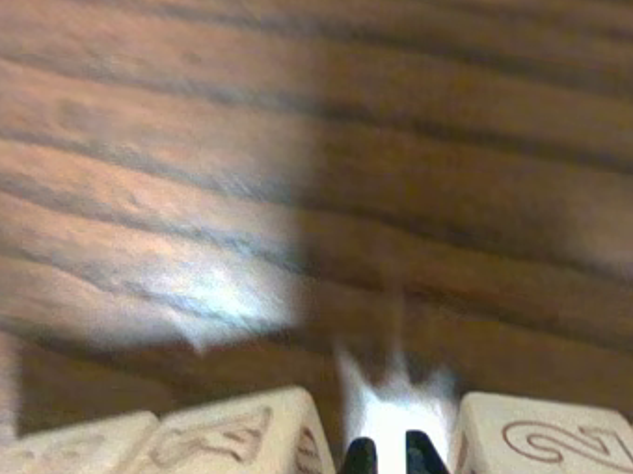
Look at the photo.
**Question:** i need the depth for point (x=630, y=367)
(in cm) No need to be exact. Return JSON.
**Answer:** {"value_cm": 10}

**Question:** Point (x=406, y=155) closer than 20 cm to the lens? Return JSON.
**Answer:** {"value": true}

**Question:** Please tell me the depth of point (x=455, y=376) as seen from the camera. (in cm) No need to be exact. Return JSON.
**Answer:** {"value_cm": 11}

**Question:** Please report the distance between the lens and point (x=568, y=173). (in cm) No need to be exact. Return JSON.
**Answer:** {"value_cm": 10}

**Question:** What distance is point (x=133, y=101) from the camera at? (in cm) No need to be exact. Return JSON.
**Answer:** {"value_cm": 10}

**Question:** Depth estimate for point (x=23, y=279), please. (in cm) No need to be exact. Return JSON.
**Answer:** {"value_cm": 11}

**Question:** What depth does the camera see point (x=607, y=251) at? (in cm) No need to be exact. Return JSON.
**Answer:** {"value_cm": 10}

